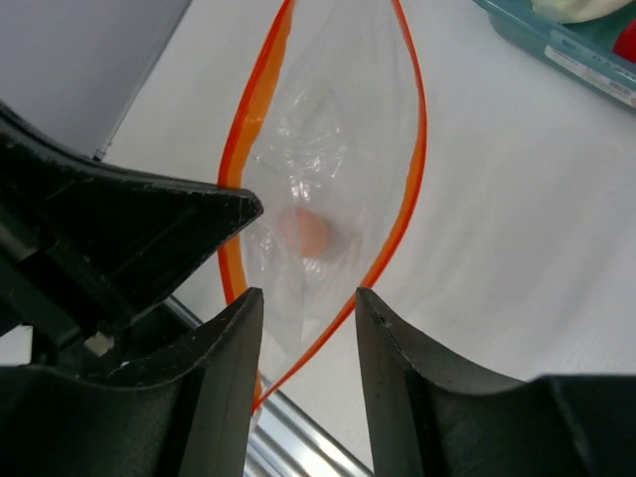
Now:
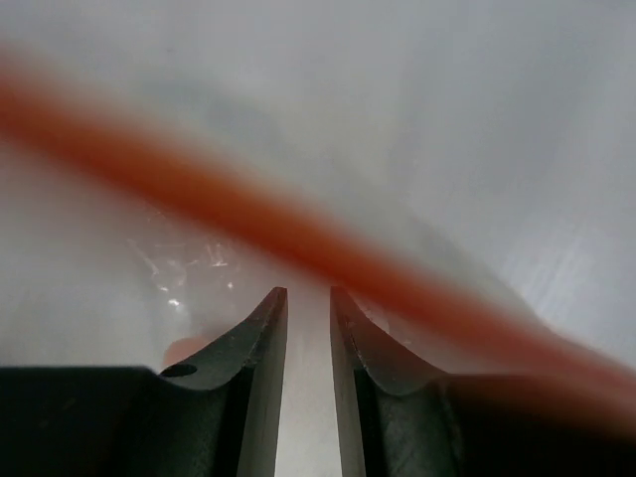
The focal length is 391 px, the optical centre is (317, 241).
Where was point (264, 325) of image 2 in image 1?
on the gripper
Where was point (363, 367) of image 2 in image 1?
on the gripper
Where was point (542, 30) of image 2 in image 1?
[549, 125]
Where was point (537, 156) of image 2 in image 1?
[537, 189]
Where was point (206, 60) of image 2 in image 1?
[361, 106]
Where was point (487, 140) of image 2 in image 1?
[510, 176]
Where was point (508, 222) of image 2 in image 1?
[515, 223]
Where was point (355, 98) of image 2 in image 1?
[440, 141]
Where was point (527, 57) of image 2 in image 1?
[539, 137]
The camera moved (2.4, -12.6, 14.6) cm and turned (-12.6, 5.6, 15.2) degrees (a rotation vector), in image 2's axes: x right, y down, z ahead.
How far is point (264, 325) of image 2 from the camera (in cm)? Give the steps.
In image 1: it moves with the camera, so can't triangulate
Depth by eye ~ 10.2 cm
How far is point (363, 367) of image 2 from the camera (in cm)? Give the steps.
In image 1: it moves with the camera, so can't triangulate
Depth by eye ~ 7.6 cm
